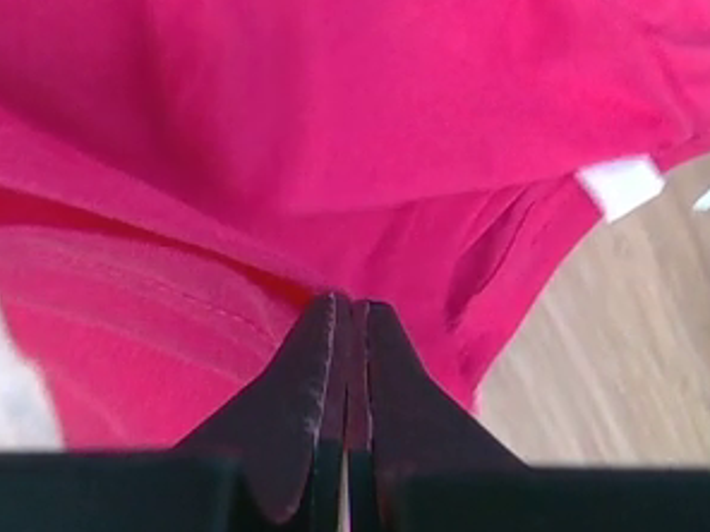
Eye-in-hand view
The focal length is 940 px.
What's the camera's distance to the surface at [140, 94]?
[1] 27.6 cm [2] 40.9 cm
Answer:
[1] 27.6 cm
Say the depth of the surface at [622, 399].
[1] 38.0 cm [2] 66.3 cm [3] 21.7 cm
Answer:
[1] 38.0 cm
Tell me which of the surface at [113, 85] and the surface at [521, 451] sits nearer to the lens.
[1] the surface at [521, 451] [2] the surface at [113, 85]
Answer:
[2] the surface at [113, 85]
